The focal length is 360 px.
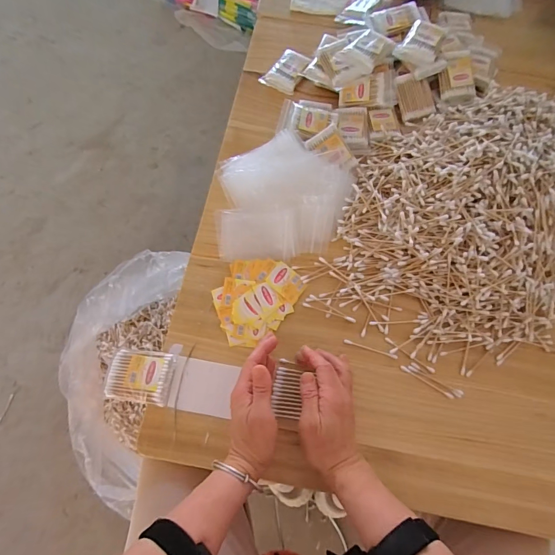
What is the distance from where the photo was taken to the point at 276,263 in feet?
1.623

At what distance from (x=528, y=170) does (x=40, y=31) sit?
190.1cm

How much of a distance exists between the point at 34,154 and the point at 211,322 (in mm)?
1230

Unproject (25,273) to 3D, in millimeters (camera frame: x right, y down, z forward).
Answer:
(-763, -13, 1084)

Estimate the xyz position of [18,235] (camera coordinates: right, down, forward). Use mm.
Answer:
(-826, -133, 1138)

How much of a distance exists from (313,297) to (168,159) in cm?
93.5

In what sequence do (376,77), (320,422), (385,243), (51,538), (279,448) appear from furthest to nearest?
(51,538) → (376,77) → (385,243) → (279,448) → (320,422)

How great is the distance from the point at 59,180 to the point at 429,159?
1197 millimetres

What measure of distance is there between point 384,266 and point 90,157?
3.814ft

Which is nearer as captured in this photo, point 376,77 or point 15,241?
point 376,77

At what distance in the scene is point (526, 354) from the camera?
463 mm

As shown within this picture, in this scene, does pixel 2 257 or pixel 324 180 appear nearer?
pixel 324 180

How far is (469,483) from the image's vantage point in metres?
0.407

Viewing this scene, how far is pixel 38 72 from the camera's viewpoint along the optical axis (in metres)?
1.425

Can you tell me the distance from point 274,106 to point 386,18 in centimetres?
24.3

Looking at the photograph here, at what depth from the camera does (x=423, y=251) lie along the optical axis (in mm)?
479

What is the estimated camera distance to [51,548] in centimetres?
81.8

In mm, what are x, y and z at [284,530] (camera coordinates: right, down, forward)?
(15, 563, 795)

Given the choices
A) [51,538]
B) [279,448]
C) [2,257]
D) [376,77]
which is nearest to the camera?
[279,448]

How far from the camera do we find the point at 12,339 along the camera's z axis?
3.296 feet

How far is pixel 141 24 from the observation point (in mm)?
1464

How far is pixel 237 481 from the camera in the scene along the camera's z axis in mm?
334

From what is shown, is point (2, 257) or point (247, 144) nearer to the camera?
point (247, 144)
